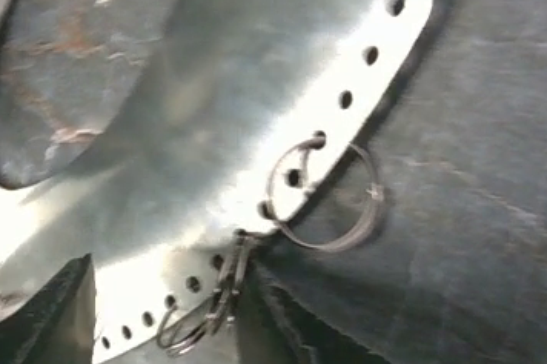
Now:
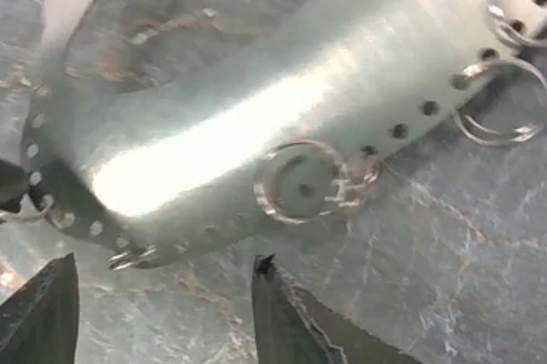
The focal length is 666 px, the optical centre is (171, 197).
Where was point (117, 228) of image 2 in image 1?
moved
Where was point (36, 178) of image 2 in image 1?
moved
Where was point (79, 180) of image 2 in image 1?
moved
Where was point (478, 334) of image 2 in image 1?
out of view
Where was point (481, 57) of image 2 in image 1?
moved
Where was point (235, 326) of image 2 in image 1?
out of view
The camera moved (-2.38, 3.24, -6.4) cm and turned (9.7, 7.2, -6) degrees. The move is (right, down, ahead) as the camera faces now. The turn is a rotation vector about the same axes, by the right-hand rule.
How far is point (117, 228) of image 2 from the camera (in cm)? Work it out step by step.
In image 1: it moved, so can't triangulate
Depth ~ 20.9 cm
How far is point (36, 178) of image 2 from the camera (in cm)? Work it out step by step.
In image 1: it moved, so can't triangulate
Depth ~ 21.6 cm
